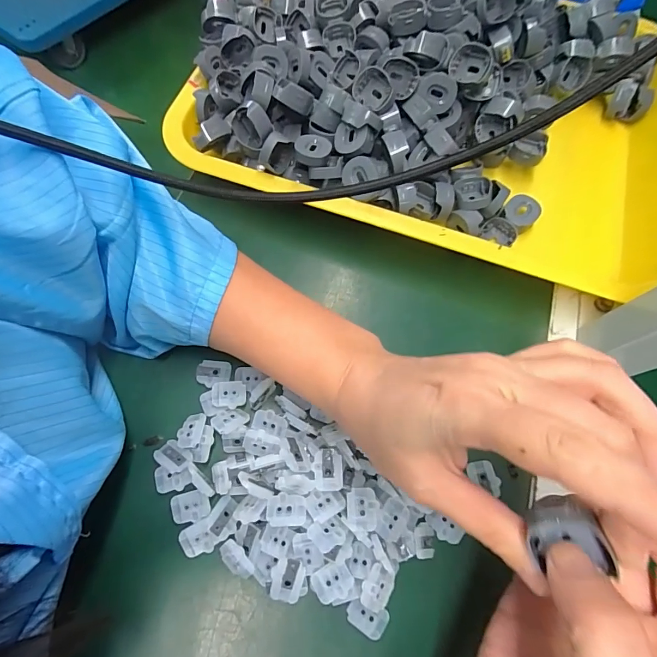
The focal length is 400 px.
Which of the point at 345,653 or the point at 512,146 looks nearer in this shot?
the point at 345,653

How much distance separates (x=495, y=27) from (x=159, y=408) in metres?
0.384

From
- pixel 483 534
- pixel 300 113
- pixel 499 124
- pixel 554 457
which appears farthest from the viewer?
pixel 499 124

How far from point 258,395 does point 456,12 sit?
329mm

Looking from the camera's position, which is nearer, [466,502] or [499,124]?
[466,502]

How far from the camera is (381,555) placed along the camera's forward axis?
0.715 ft

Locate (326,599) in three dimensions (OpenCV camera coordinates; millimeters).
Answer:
(-2, 142, 212)

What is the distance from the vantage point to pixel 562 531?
151 millimetres

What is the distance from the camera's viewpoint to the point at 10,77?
0.161 m

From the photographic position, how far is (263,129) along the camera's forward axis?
0.271m

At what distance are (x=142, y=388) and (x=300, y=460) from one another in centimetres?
11.4

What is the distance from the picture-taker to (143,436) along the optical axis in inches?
9.62

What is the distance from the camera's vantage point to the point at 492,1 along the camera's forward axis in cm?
31.8

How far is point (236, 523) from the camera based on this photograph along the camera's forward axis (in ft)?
0.745

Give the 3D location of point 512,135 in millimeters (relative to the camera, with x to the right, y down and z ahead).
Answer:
(78, -83, 177)

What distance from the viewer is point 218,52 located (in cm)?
30.2

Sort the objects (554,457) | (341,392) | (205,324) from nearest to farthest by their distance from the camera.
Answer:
1. (554,457)
2. (341,392)
3. (205,324)

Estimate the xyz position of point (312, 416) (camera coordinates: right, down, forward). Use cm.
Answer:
(-1.1, 5.5, 25.0)

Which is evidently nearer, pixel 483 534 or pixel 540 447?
pixel 540 447

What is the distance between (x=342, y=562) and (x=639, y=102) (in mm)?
431

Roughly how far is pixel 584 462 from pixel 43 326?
0.229m

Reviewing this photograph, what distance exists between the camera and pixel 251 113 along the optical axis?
266 mm

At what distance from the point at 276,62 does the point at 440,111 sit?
0.413 feet
